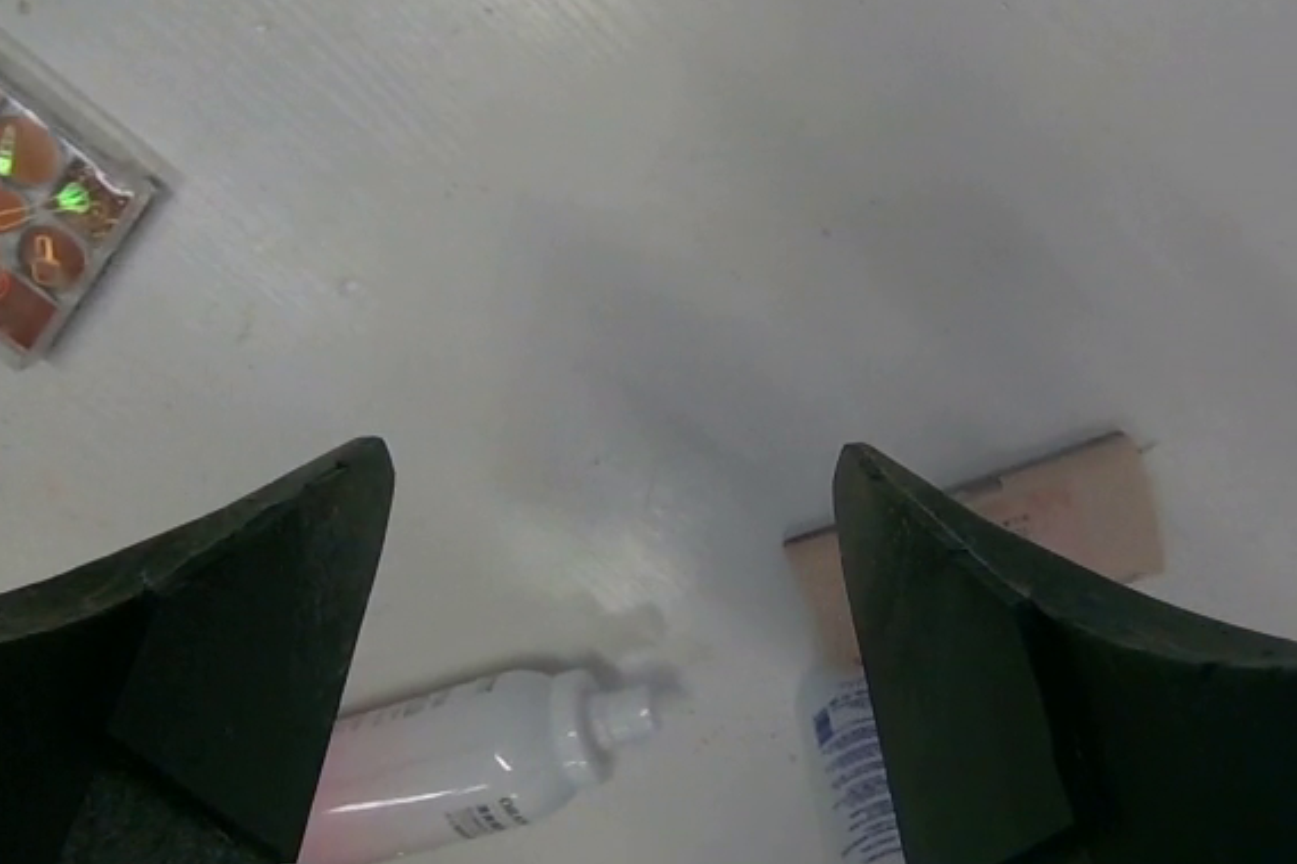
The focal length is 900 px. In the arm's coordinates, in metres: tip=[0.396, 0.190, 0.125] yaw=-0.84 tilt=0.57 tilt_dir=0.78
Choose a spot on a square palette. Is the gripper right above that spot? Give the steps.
Square palette: pixel (17, 197)
Where the gripper would land: (638, 305)
Gap right in the picture ~ -0.169 m
Gap up in the picture ~ 0.032 m
Picture right, in the arm's axes = (cos(yaw), sin(yaw)) = (cos(-0.84), sin(-0.84)) = (0.667, -0.745)
Picture up, in the arm's axes = (-sin(yaw), cos(yaw)) = (0.745, 0.667)
Move = gap right * picture right + gap up * picture up = -0.169 * (0.667, -0.745) + 0.032 * (0.745, 0.667) = (-0.089, 0.147) m
Goal = tip + move = (0.396, 0.190) + (-0.089, 0.147) = (0.307, 0.337) m
Length of the move = sqrt((-0.089)**2 + 0.147**2) = 0.172 m
Lined up (within 0.02 m)? 0.172 >= 0.02, so no
